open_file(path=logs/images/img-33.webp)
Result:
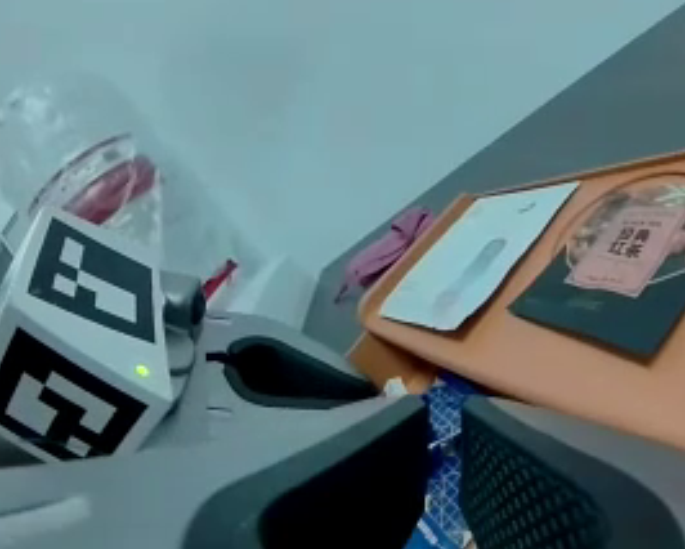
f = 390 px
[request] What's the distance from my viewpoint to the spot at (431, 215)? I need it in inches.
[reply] Approx. 22.5 in.
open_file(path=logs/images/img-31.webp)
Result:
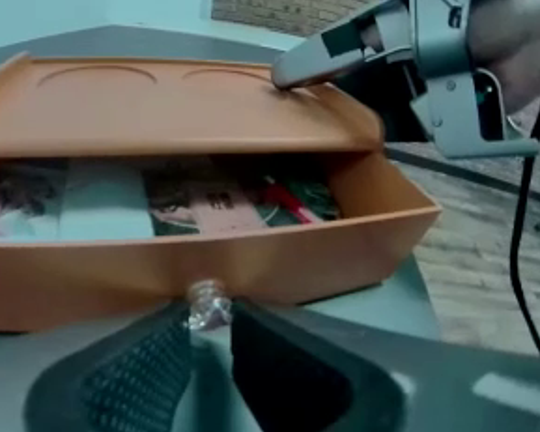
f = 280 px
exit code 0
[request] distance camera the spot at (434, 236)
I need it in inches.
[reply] Approx. 56.7 in.
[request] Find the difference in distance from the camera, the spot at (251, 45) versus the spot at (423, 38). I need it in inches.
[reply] Approx. 26.2 in.
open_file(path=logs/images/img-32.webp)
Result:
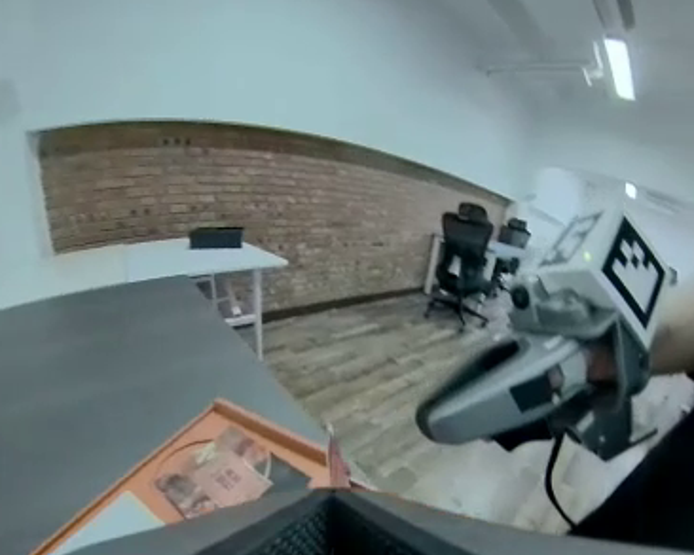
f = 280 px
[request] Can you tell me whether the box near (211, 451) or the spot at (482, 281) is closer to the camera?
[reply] The box near (211, 451).
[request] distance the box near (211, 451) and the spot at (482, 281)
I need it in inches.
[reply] Approx. 99.3 in.
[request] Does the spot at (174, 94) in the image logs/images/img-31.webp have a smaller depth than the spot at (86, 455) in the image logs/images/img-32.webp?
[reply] Yes.
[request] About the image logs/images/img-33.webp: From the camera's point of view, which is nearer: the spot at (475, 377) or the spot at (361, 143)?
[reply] The spot at (475, 377).
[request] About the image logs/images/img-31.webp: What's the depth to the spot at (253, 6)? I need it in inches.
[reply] Approx. 55.1 in.
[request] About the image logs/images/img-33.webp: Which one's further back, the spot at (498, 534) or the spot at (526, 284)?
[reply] The spot at (526, 284).
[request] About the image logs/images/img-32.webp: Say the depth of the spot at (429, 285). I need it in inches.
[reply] Approx. 123.5 in.
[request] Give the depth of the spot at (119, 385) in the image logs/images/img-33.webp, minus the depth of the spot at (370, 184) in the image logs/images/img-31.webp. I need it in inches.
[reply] -1.7 in.
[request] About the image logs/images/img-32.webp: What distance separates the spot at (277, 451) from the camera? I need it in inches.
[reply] Approx. 7.5 in.
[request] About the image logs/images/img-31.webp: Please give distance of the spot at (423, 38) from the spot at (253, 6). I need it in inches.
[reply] Approx. 67.2 in.
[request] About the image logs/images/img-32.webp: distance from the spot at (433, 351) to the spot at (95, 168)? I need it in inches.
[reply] Approx. 89.9 in.
